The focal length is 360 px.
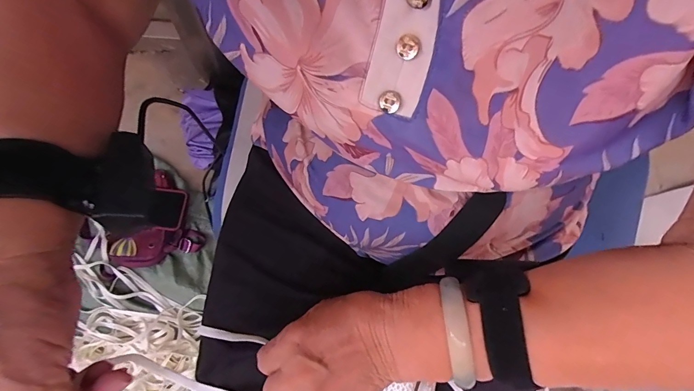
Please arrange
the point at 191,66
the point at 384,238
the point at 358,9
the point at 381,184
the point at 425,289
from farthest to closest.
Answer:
1. the point at 191,66
2. the point at 384,238
3. the point at 381,184
4. the point at 425,289
5. the point at 358,9

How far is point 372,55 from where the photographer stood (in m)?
0.200

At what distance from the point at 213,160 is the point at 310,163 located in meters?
0.537

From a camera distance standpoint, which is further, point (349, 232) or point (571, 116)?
point (349, 232)

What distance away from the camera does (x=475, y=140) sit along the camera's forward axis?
200 millimetres

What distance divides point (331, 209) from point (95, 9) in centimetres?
21.9

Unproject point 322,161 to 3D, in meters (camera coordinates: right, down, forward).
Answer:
(-0.020, -0.028, 0.304)

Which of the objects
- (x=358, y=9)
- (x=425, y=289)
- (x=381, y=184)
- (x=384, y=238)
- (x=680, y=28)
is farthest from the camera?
(x=384, y=238)

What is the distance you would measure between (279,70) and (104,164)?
0.135m

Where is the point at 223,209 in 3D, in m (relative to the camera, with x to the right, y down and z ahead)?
(-0.168, 0.020, 0.492)

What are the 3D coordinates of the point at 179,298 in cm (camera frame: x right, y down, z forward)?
(-31.9, 19.6, 69.2)

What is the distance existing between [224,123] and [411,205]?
1.899 ft

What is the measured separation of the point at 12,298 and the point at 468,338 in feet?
0.807

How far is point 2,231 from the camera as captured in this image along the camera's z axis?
204 millimetres

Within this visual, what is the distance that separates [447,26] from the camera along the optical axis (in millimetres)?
176

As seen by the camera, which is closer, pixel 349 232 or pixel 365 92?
pixel 365 92

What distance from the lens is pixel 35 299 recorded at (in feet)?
0.639

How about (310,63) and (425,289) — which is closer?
(310,63)

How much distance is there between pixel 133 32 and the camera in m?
0.281

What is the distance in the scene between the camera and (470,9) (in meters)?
0.166

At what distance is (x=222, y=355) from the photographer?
1.060 ft

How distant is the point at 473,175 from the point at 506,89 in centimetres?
6.0

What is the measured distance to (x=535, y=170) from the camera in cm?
20.4
